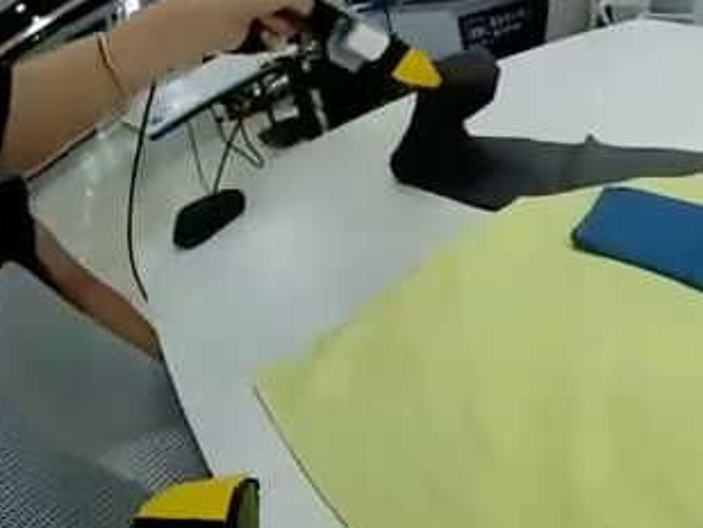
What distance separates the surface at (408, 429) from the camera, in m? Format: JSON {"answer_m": 0.249}
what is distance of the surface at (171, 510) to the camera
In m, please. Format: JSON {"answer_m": 0.093}
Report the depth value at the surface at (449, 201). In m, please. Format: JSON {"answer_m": 0.427}
